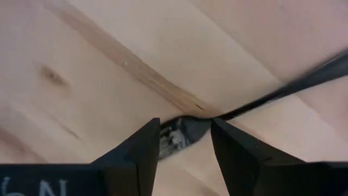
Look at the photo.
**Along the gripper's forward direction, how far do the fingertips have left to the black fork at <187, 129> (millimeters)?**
13 millimetres

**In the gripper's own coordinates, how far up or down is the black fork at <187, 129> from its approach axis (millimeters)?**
9 millimetres down

